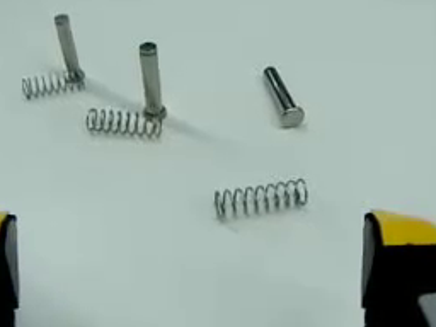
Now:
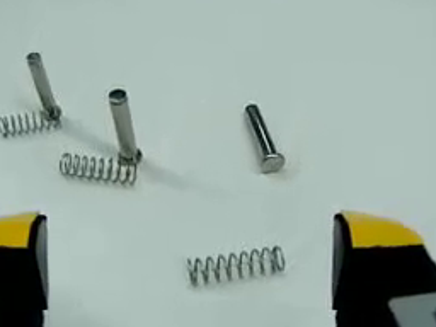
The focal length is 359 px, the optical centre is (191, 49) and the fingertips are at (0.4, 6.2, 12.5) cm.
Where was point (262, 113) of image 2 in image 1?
[279, 74]
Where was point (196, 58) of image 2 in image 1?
[214, 28]
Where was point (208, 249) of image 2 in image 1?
[235, 185]
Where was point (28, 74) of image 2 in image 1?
[54, 36]
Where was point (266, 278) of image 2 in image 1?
[290, 211]
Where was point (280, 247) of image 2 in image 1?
[303, 180]
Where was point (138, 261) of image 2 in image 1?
[165, 205]
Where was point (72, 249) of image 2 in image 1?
[95, 200]
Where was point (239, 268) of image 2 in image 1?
[265, 200]
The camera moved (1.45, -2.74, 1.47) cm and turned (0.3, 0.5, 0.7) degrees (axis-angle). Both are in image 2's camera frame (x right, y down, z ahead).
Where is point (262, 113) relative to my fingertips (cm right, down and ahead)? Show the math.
In image 1: (279, 74)
Lens distortion: small
With the camera's turn undone = (279, 74) rotated by (-0.3, -0.5, -0.7) degrees = (276, 75)
Parallax in y = 75 − 113 = -38 px
Pixels from centre = 75 − 49 = 26 px
Depth = (focal length × move down − pixels from centre × move ahead) ÷ parallax = (359 × (-2.74) − 26 × 1.47) ÷ (-38) = (-983.66 − 38.22) ÷ (-38) = -1021.88 ÷ (-38) = 26.9 cm
Right of the camera = (x − centre x) × depth ÷ focal length = (262 − 191) × 26.9 ÷ 359 = 5.3 cm
Down from the camera = (y − centre y) × depth ÷ focal length = (113 − 49) × 26.9 ÷ 359 = 4.8 cm
Offset = (right, down, depth) − fingertips = (5.3, 4.8, 26.9) − (0.4, 6.2, 12.5) = (4.9, -1.4, 14.4) cm
Would the fingertips close on that exact spot? no
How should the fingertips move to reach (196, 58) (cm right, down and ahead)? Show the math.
In image 1: (214, 28)
Lens distortion: small
With the camera's turn undone = (214, 28) rotated by (-0.3, -0.5, -0.7) degrees = (211, 30)
Parallax in y = 30 − 58 = -28 px
Pixels from centre = 30 − 49 = -19 px
Depth = (focal length × move down − pixels from centre × move ahead) ÷ parallax = (359 × (-2.74) − (-19) × 1.47) ÷ (-28) = (-983.66 − (-27.93)) ÷ (-28) = -955.73 ÷ (-28) = 34.1 cm
Right of the camera = (x − centre x) × depth ÷ focal length = (196 − 191) × 34.1 ÷ 359 = 0.5 cm
Down from the camera = (y − centre y) × depth ÷ focal length = (58 − 49) × 34.1 ÷ 359 = 0.9 cm
Offset = (right, down, depth) − fingertips = (0.5, 0.9, 34.1) − (0.4, 6.2, 12.5) = (0.1, -5.3, 21.6) cm
Would the fingertips close on that exact spot? no
